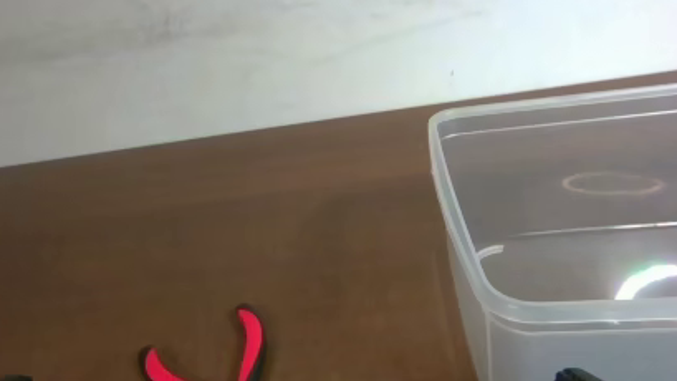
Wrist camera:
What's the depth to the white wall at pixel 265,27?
579 mm.

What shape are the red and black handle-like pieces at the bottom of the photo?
They are curved and narrow towards their tips.

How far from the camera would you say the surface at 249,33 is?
581 mm.

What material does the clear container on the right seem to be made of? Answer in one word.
Plastic

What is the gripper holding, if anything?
Nothing visible

